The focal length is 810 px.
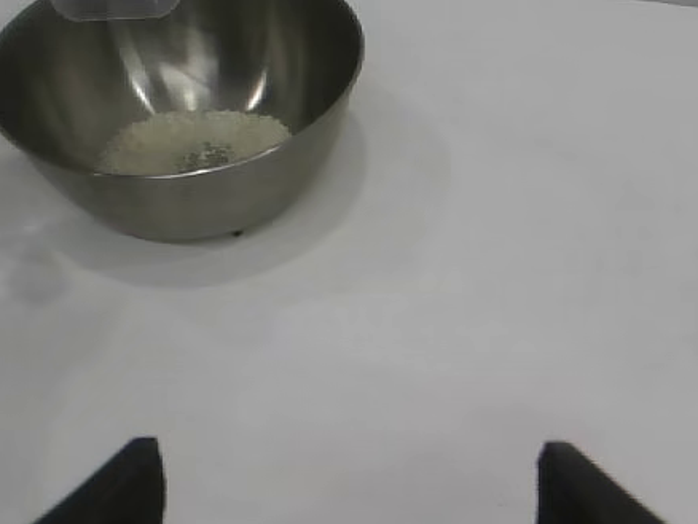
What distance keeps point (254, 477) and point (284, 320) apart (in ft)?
0.305

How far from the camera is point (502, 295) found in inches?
17.43

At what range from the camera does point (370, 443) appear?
383 mm

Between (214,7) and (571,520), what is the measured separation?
51.3 centimetres

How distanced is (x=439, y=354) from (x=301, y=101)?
0.208 metres

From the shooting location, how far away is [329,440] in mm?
385

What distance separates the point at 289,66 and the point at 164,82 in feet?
0.286

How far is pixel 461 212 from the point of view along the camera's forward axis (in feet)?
1.605

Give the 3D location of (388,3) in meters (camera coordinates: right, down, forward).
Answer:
(0.031, -0.206, 0.659)

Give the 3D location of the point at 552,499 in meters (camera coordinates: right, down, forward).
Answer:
(0.028, 0.033, 0.111)

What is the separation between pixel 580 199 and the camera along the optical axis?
491mm

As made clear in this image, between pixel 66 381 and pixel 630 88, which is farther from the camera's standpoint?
pixel 630 88

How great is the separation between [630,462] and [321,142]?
226 mm

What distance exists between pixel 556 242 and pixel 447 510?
7.09 inches

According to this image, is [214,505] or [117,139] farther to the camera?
[117,139]

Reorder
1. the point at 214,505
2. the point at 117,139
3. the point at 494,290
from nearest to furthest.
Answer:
the point at 214,505
the point at 494,290
the point at 117,139

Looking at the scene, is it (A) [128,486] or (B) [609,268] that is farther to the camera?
(B) [609,268]

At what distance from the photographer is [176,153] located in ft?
1.743

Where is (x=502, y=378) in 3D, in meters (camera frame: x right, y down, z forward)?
(0.077, 0.058, 0.405)

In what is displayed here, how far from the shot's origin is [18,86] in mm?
484

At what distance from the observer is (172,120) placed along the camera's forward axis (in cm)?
55.3

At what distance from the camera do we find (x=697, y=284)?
17.42 inches

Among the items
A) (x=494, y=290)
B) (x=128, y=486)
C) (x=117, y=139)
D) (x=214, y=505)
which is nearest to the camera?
(x=128, y=486)
